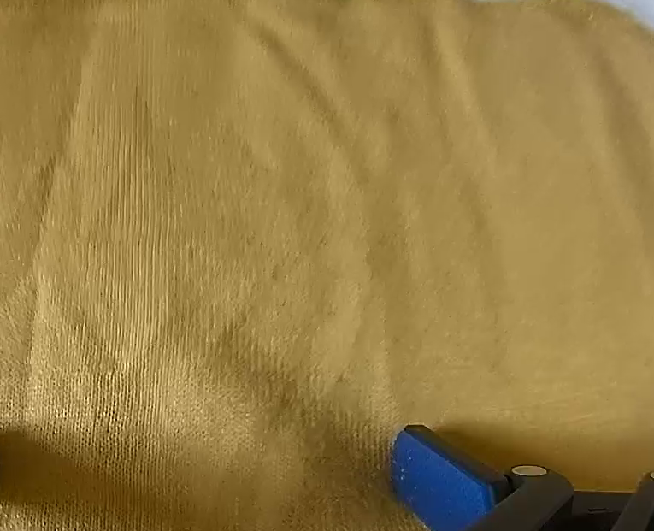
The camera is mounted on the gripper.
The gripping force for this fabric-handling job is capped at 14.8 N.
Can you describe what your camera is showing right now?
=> A wrinkled, mustard-yellow knit fabric fills most of the view, with a black gripper finger with a blue pad at the lower right.
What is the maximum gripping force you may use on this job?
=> 14.8 N
Please estimate how far the mustard-yellow knit garment located at [239, 227] lies from pixel [214, 22]. (in inches)
=> 3.4 in
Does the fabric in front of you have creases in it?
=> Yes, it has creases.
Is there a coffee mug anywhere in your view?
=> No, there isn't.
